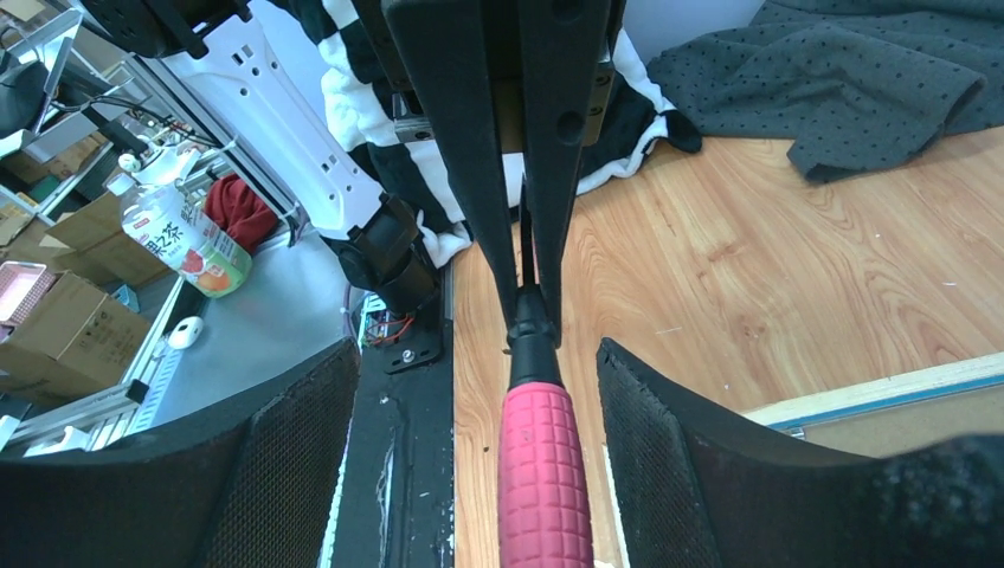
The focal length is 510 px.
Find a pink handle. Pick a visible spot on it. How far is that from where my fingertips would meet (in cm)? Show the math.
Where the fingertips would meet: at (476, 348), depth ≈ 14.9 cm
Pink handle: at (545, 473), depth ≈ 11.3 cm
Ahead = object depth - fingertip depth = 11.3 - 14.9 = -3.6 cm
Right of the fingertips ≈ 1.7 cm
Down from the fingertips ≈ 2.3 cm
Distance = sqrt(ahead^2 + right^2 + down^2) = sqrt((-3.6)^2 + 1.7^2 + 2.3^2) = 4.6 cm
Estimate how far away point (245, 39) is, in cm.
37.8
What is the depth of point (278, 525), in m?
0.095
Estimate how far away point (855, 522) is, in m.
0.045
